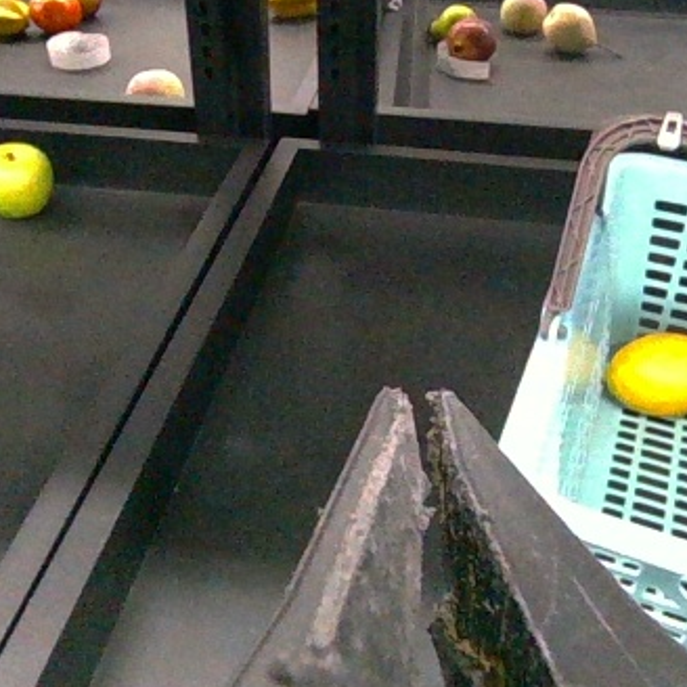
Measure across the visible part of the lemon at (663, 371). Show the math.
Real size ≈ 6.3 cm
Endpoints: (663, 334), (663, 415)
Size in the image = 415 - 334 = 81 px
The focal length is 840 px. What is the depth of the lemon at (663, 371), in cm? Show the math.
Distance = focal length × real size / size in the image = 840 × 6.3 / 81 = 65.3 cm
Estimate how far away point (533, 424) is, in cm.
40.6
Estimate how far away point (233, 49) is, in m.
0.930
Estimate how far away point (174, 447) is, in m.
0.614
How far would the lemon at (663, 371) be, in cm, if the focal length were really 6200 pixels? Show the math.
Distance = focal length × real size / size in the image = 6200 × 6.3 / 81 = 482.2 cm
